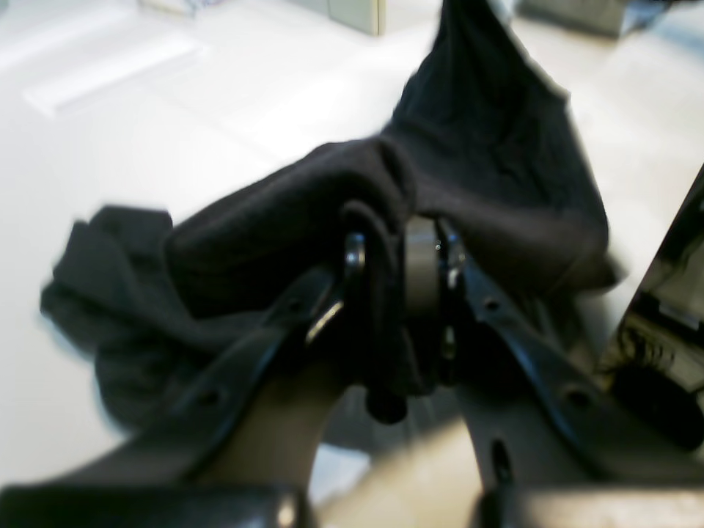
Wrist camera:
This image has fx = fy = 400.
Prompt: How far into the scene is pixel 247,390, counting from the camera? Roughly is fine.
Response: 0.07 m.

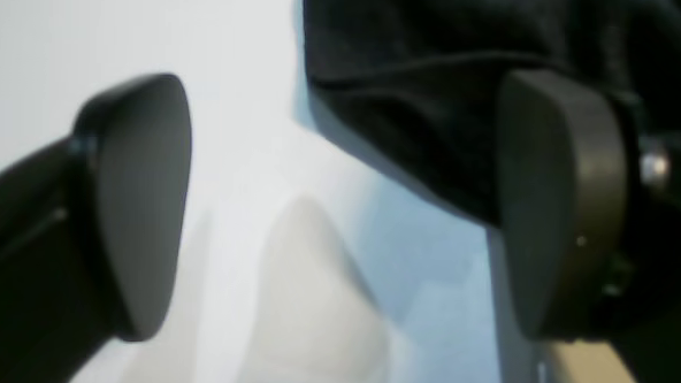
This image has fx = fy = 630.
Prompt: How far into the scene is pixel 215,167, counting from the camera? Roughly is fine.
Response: 0.15 m.

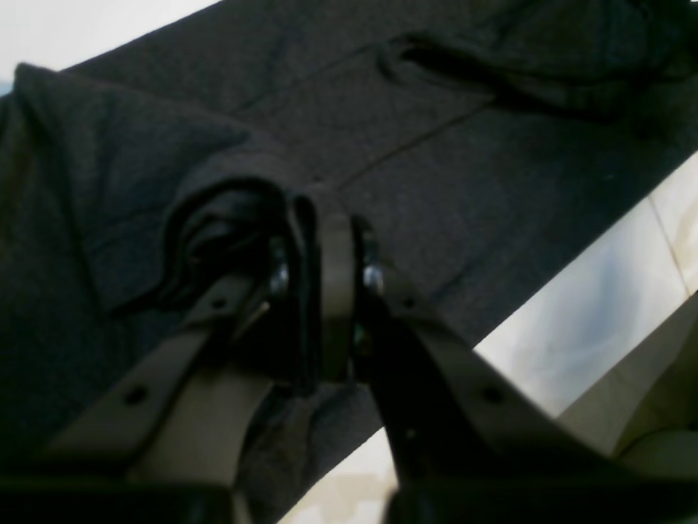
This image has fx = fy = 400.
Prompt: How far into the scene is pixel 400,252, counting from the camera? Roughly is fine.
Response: 0.20 m.

